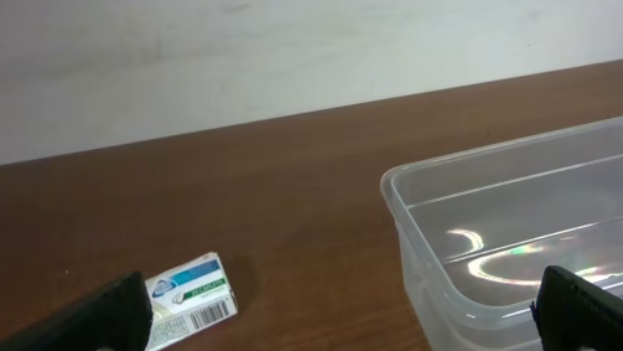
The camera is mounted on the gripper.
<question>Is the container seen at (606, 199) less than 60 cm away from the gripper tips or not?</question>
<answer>Yes</answer>
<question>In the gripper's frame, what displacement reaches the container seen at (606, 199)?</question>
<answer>Right 21.8 cm, then down 11.3 cm, then forward 21.3 cm</answer>
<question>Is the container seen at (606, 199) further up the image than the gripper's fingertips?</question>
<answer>Yes</answer>
